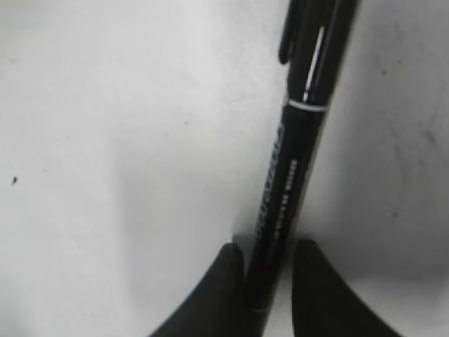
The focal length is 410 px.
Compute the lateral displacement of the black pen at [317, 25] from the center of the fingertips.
1.0 centimeters to the right
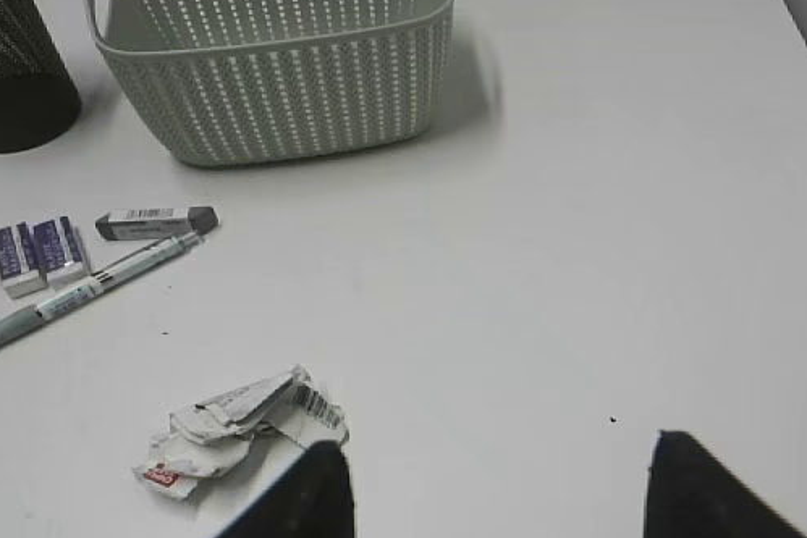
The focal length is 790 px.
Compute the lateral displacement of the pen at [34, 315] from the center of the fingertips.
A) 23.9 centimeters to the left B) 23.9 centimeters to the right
A
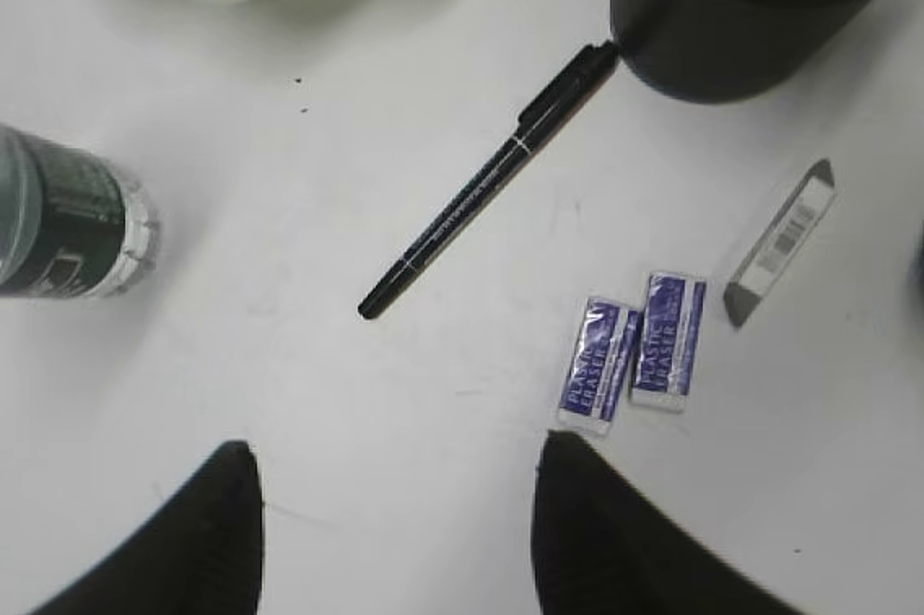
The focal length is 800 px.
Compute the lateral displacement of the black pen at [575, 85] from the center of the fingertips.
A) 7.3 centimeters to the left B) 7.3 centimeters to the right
B
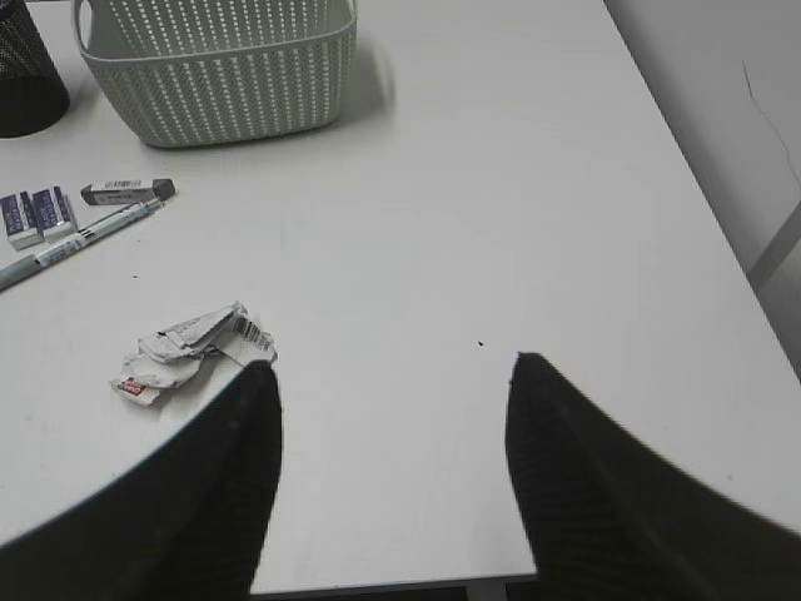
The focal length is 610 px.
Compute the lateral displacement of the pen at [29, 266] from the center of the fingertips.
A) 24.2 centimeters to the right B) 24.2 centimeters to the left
B
